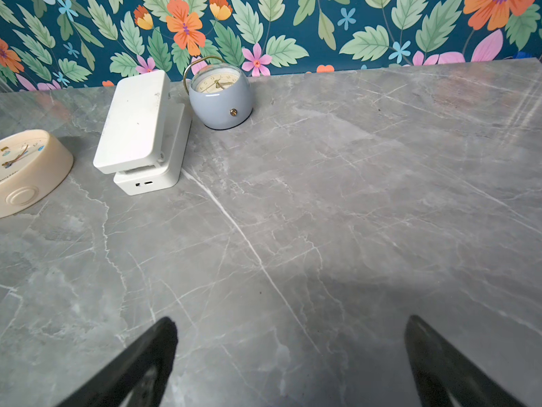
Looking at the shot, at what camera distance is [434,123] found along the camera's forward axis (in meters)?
0.26

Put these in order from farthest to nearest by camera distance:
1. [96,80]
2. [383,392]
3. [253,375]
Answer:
1. [96,80]
2. [253,375]
3. [383,392]

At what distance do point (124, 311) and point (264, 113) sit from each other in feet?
0.91

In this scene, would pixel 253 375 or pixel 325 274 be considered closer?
pixel 253 375

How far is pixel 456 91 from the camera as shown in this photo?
287mm

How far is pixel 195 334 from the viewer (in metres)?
0.18

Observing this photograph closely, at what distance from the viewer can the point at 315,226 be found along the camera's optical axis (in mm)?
215

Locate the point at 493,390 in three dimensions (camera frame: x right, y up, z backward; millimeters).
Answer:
(59, -46, -58)

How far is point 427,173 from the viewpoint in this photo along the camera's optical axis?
0.22 meters

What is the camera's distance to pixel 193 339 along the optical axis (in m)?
0.18

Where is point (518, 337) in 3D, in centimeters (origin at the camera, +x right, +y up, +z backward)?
(15.9, -8.0, -13.7)

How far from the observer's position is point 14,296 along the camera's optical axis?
0.796 ft

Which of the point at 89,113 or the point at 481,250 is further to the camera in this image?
the point at 89,113

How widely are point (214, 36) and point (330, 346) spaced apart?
0.48 metres

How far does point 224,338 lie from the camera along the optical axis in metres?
0.18

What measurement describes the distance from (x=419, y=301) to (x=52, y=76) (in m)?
0.84

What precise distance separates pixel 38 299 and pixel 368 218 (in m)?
0.32

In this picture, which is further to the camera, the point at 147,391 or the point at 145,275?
the point at 145,275

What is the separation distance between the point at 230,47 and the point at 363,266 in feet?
1.40

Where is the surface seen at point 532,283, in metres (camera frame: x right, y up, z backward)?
(0.186, -0.054, -0.151)

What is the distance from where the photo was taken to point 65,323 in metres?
0.21

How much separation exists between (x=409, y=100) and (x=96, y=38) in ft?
1.98

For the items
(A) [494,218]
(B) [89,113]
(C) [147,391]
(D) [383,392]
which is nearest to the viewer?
(C) [147,391]
